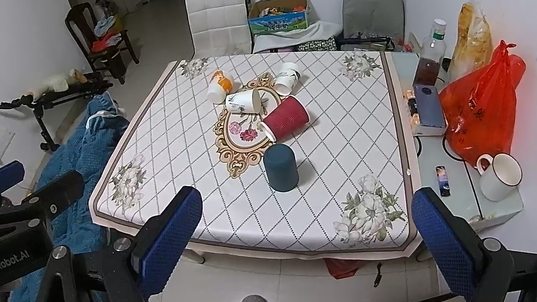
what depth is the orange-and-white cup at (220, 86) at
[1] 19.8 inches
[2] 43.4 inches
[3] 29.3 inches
3

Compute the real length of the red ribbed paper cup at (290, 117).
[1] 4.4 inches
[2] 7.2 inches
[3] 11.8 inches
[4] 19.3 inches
1

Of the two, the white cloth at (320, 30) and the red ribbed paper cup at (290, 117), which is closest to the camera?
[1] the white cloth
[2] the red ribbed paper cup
2

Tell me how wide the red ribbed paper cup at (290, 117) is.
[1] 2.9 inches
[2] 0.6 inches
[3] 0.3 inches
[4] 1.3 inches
1

